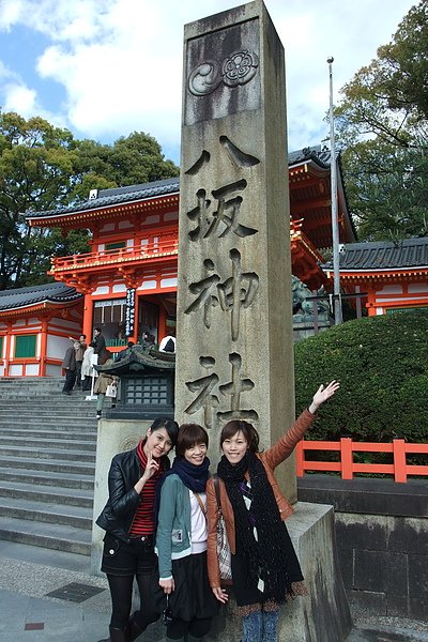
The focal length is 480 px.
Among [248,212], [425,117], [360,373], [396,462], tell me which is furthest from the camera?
[425,117]

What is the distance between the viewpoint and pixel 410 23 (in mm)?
8961

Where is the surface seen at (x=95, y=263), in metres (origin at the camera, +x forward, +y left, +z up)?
(17.55, 4.33, 2.10)

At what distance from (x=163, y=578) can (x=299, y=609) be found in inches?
30.6

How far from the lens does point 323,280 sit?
58.7 feet

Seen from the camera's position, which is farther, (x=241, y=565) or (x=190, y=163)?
(x=190, y=163)

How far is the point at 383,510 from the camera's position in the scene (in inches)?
146

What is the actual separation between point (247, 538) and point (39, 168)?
2828cm

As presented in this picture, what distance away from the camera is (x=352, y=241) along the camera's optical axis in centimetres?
1978

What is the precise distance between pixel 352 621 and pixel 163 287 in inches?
571

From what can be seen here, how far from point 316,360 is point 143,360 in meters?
2.05

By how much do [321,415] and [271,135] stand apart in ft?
8.86

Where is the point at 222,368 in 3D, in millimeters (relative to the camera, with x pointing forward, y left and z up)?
(3258, -55, -324)

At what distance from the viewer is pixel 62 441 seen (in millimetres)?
8172

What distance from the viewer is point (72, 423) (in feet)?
31.5

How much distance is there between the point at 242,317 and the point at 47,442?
6104 millimetres

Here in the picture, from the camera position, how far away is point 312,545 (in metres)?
2.77

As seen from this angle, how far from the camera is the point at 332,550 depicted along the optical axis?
316 cm

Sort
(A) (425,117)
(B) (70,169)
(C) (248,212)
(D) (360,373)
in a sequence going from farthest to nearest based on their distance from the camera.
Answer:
(B) (70,169) > (A) (425,117) > (D) (360,373) > (C) (248,212)

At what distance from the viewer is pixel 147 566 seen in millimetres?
2510

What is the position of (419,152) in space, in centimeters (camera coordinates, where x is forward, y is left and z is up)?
(554, -238, 195)

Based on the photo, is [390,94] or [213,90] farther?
[390,94]

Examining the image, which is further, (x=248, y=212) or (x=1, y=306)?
(x=1, y=306)
